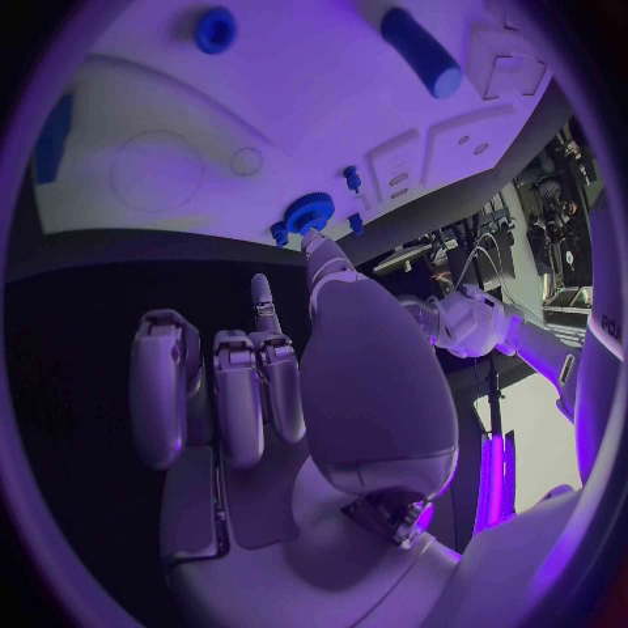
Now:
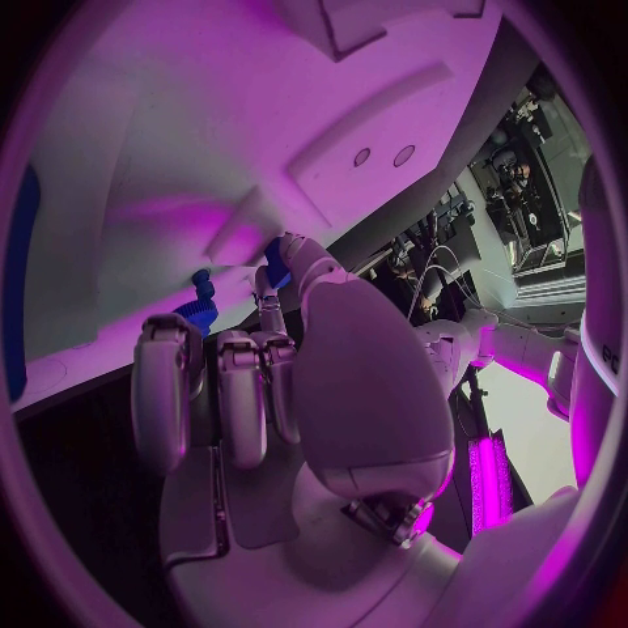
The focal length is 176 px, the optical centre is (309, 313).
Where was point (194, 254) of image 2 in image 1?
[364, 149]
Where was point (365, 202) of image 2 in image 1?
[448, 173]
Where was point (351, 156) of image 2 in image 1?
[458, 137]
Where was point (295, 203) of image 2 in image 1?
[420, 151]
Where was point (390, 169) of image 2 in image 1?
[469, 155]
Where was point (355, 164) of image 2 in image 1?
[457, 143]
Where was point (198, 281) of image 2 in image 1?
[351, 173]
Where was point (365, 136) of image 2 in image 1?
[468, 130]
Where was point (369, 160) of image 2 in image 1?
[463, 144]
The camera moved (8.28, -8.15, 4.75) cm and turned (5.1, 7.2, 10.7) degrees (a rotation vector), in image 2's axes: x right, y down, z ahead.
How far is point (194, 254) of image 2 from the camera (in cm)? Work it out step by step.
Match in image 1: (364, 149)
Lens distortion: too large to triangulate
Depth by eye ≈ 9.4 cm
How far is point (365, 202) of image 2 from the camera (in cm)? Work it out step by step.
Match in image 1: (448, 173)
Lens distortion: too large to triangulate
Depth by eye ≈ 15.9 cm
